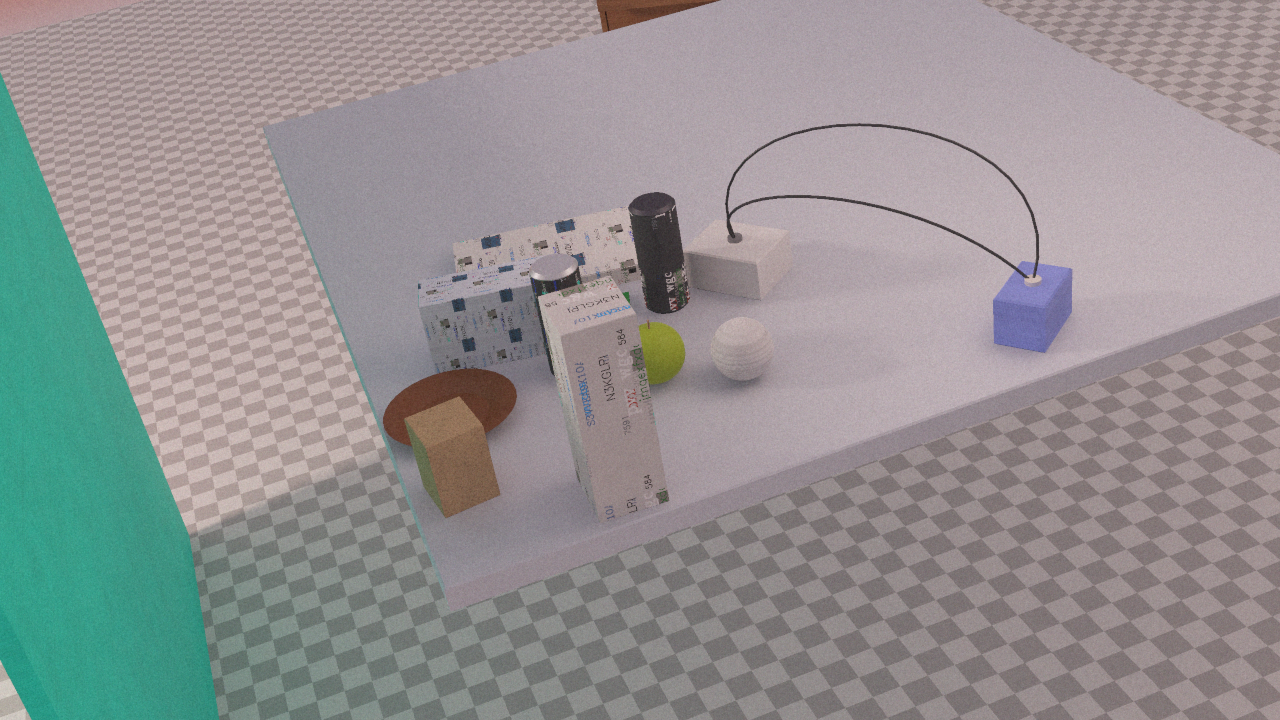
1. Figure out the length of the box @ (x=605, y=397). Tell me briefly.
Taking its longest dimension, the box @ (x=605, y=397) measures about 0.2 meters.
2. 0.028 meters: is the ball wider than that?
Yep
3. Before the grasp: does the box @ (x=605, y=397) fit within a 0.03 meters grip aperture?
Nope
